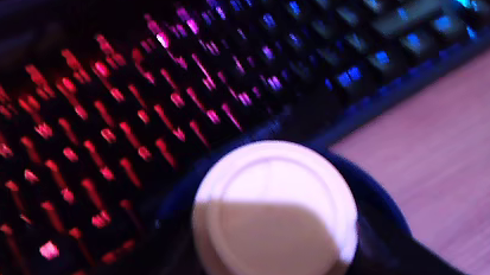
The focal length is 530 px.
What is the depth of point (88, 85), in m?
0.273
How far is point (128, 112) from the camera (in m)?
0.266
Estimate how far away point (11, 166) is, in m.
0.246
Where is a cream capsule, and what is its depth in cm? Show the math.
Location: (275, 222)
Opposite edges: (192, 227), (357, 227)
Size in the image = 357 - 192 = 165 px
True size ≈ 3.6 cm
Depth = focal length × true size / size in the image = 530 × 3.6 / 165 = 11.6 cm
